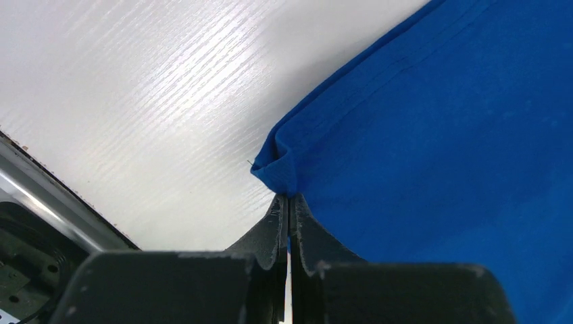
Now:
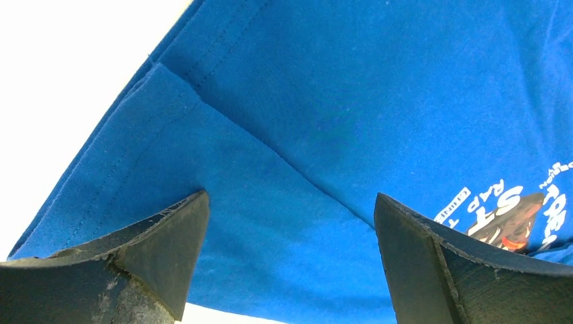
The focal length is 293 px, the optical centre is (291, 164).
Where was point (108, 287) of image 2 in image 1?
on the gripper
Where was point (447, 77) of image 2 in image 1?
out of view
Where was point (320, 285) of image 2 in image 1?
hidden
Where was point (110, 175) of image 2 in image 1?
[366, 79]
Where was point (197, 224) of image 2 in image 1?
on the gripper
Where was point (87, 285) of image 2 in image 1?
on the gripper
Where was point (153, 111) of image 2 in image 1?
[425, 39]
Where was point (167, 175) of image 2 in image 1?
[401, 98]
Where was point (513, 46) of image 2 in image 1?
out of view
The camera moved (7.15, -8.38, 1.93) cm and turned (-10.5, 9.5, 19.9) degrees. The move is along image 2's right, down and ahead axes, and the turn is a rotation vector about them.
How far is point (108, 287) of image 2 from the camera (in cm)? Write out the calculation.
In image 1: it moves with the camera, so can't triangulate
Estimated depth ≈ 6.8 cm
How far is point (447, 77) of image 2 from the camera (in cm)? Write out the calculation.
In image 1: out of view, so can't triangulate
Estimated depth ≈ 17.2 cm
